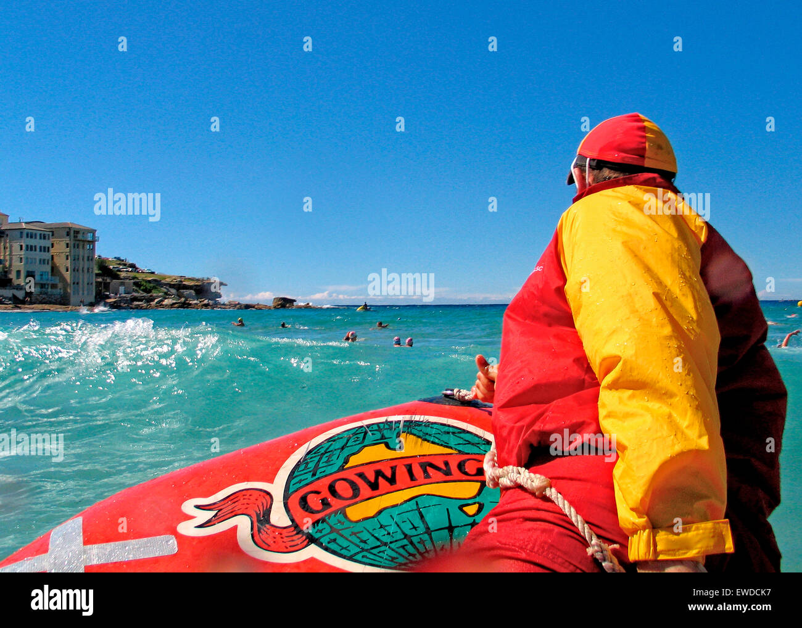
Prompt: How far is the red and yellow cap from me, looking through this camera?
Response: 104.6 cm

